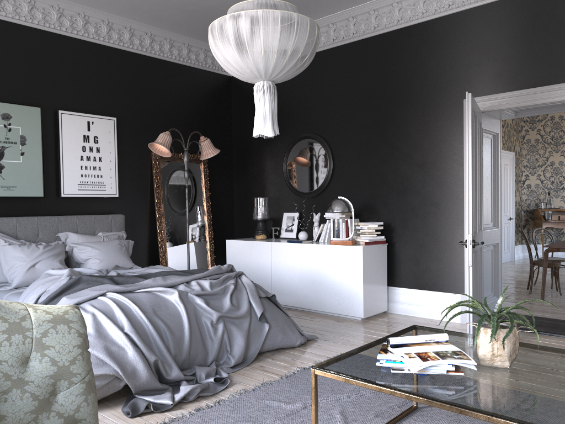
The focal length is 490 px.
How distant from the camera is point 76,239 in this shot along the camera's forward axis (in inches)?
230

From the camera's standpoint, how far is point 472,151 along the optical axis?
4.48 meters

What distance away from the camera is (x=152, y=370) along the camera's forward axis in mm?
3547

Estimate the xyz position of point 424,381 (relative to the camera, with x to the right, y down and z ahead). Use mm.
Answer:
(637, 719, 2201)

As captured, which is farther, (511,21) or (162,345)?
(511,21)

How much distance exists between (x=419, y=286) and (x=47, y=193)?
4.64 meters

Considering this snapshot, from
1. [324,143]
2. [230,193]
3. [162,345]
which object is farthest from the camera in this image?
[230,193]

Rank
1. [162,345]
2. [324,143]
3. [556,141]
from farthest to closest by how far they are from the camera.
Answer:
1. [556,141]
2. [324,143]
3. [162,345]

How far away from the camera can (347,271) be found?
5852 mm

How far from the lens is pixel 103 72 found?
6.41 meters

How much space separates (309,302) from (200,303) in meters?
2.38

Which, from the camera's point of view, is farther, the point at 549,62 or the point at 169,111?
the point at 169,111

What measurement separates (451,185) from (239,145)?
3632mm

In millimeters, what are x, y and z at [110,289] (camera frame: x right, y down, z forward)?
(-1387, 547, 3947)

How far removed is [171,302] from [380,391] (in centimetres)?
234

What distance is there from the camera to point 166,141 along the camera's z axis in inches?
246

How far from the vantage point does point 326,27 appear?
6.65 metres

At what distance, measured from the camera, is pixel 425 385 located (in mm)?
2160

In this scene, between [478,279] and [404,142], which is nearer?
[478,279]

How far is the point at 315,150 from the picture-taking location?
22.7 feet

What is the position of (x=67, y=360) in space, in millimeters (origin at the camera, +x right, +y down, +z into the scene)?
(-861, 556, 1959)

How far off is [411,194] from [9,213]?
4.72 meters

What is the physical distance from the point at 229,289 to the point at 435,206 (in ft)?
9.01
